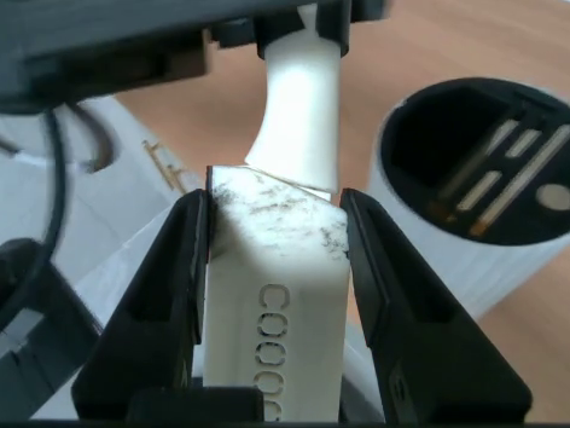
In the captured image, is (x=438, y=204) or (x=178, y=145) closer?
(x=438, y=204)

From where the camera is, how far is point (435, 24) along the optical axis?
2.290 ft

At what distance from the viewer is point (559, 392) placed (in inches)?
15.59

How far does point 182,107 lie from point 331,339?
604 millimetres

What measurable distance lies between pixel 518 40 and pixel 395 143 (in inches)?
19.44

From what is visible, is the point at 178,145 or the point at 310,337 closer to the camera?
the point at 310,337

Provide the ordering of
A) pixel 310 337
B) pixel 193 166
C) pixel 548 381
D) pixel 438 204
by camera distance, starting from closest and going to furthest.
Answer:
1. pixel 310 337
2. pixel 438 204
3. pixel 548 381
4. pixel 193 166

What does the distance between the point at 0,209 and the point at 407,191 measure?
122.5cm

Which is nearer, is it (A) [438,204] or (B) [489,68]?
(A) [438,204]

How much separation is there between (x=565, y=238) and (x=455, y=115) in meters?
0.12

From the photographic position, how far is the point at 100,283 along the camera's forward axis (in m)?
1.43

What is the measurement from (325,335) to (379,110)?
51.5 centimetres

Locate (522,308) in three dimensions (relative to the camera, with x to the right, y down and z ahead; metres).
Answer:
(0.249, 0.100, 0.438)

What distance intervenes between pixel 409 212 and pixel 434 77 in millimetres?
432

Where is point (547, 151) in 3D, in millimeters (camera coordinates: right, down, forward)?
(182, -44, 291)

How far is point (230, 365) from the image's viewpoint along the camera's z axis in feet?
0.45

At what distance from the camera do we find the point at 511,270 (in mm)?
294

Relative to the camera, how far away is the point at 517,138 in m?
0.30

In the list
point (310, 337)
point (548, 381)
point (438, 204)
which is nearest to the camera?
point (310, 337)

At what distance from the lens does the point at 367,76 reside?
25.52 inches

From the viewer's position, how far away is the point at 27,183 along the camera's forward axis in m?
1.09

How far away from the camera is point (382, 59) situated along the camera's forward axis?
665mm

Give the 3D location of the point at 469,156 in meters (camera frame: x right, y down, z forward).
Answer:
(0.136, -0.043, 0.305)
